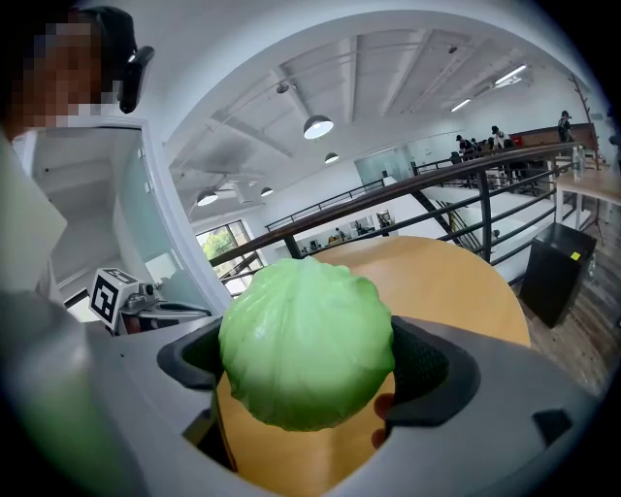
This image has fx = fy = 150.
Point (343, 131) is at a depth of 5.1 m.
Relative to the camera, point (410, 140) is deeper than the cabbage located at (306, 341) by 4.6 m.
Between point (364, 145) and point (441, 198), the one that lies farther from the camera is point (364, 145).
distance from the cabbage located at (306, 341) to point (367, 158) is roughly 7.1 m
Seen from the camera, point (349, 221) lies at a depth of 6.1 m.
The nearer to the camera, of point (296, 215) and point (367, 158), is point (367, 158).
